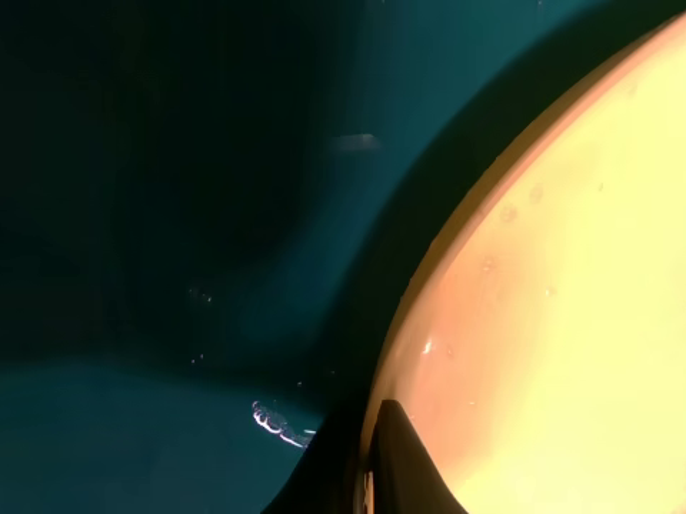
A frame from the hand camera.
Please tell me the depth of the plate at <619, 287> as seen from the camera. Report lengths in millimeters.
93 millimeters.
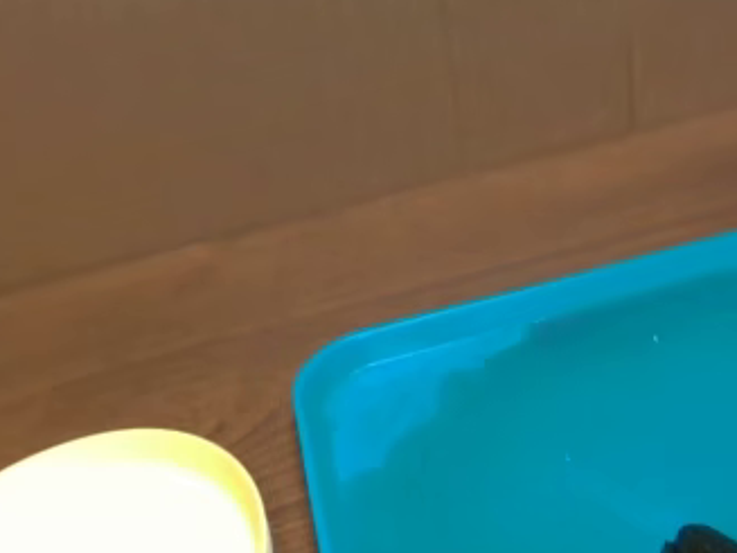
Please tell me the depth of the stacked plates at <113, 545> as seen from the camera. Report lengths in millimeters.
314 millimeters.
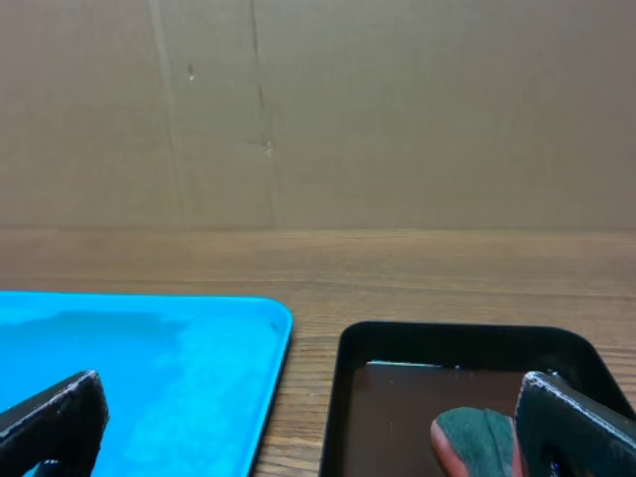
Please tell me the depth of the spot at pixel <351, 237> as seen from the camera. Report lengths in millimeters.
616 millimeters.
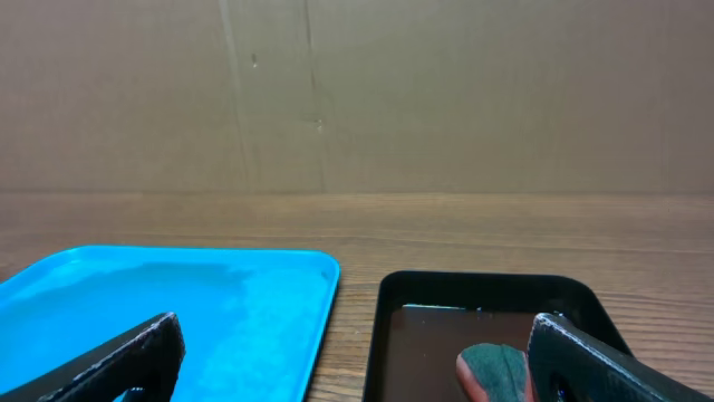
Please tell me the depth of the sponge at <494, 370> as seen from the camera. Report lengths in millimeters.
264 millimeters.
